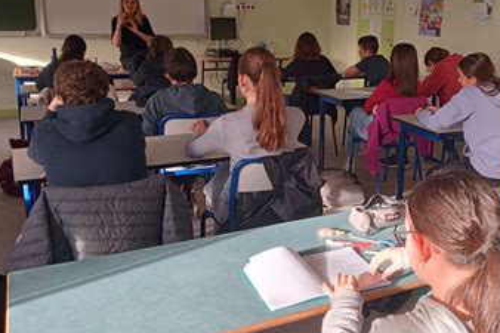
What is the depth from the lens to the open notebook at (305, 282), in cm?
135.8
